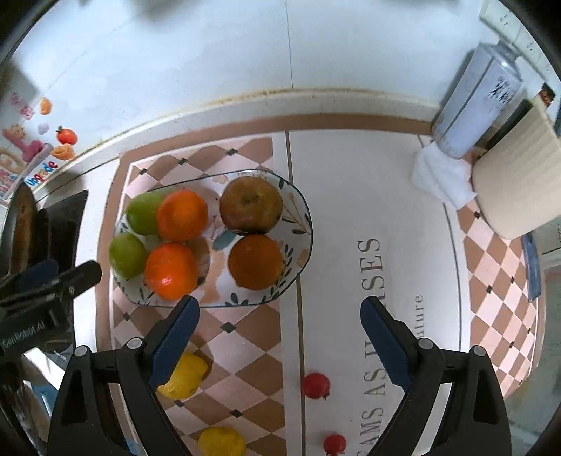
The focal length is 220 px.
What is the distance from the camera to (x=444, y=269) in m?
0.224

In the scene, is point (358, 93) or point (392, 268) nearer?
point (392, 268)

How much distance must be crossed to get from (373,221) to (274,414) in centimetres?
26.9

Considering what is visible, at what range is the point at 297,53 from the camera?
0.202 metres

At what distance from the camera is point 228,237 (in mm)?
254

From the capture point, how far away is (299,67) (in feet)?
0.738

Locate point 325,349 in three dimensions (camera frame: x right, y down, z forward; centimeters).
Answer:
(5.2, 12.4, 21.7)

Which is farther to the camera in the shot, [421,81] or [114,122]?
[114,122]

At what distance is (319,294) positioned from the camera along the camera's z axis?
0.769 ft

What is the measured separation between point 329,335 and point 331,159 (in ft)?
0.739

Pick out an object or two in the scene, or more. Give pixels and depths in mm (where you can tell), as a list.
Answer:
- cream container (519,186)
- clear jar (480,105)
- brownish apple (251,204): 201 mm
- darker orange (256,261): 189 mm
- folded white cloth (440,179): 246 mm
- patterned plate (302,207): 234 mm

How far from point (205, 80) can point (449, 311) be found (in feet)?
1.506

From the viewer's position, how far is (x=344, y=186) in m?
0.266

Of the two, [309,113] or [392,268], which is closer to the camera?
[392,268]

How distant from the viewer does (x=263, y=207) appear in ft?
0.661

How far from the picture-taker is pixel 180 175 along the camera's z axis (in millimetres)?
295

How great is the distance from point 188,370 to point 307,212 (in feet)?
0.705

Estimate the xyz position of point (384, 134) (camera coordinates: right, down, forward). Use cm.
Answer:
(16.6, -16.5, 28.5)
